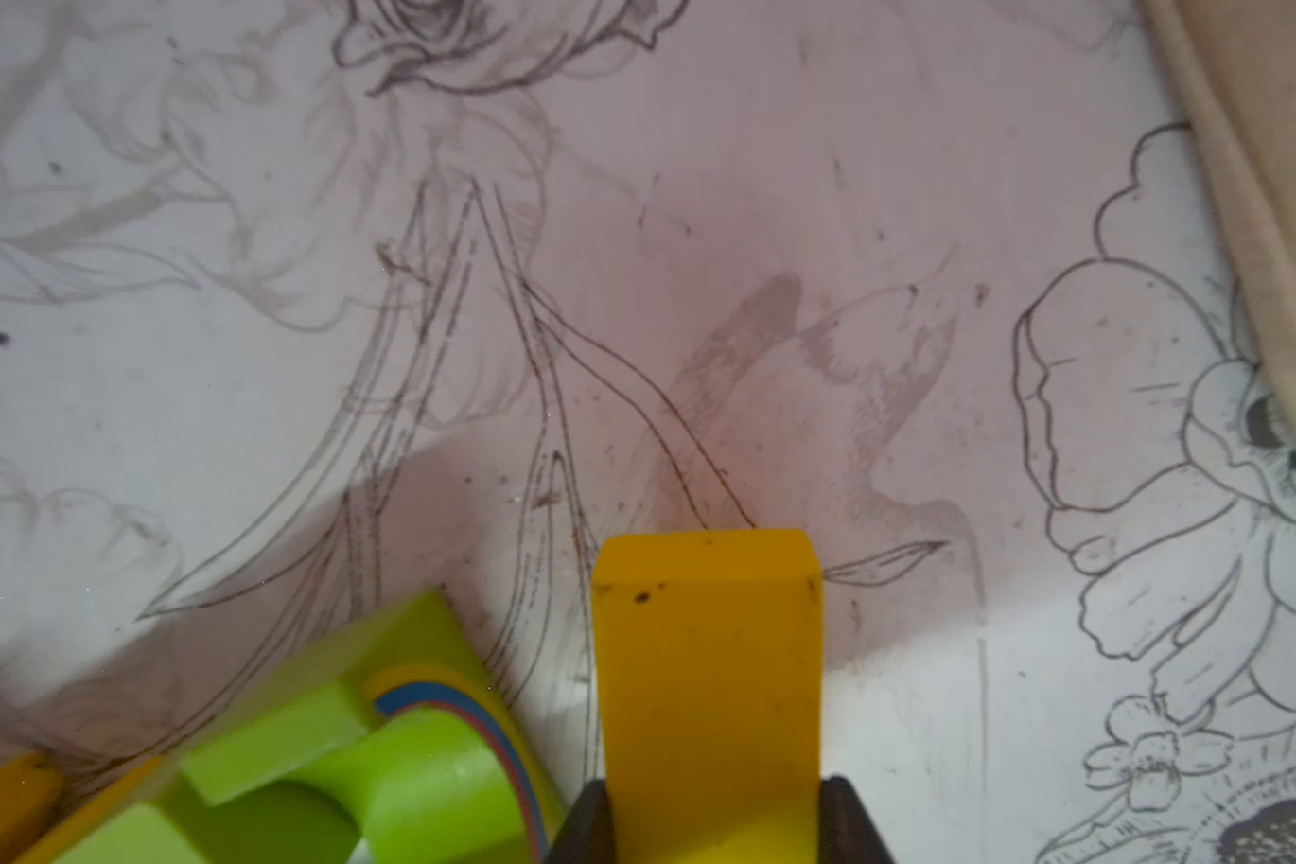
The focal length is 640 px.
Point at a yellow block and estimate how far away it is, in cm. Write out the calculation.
Position in the image: (707, 674)
Endpoints: (607, 751), (820, 746)
Size in pixels = sqrt((820 - 607)^2 + (751 - 746)^2) = 213 px
Physical size ≈ 3.0 cm
Depth = focal length * physical size / size in pixels = 640 * 3.0 / 213 = 9.0 cm
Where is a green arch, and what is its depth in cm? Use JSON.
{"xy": [420, 784], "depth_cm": 10.6}
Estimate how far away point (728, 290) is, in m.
0.102
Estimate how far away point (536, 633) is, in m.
0.113
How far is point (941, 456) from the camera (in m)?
0.108
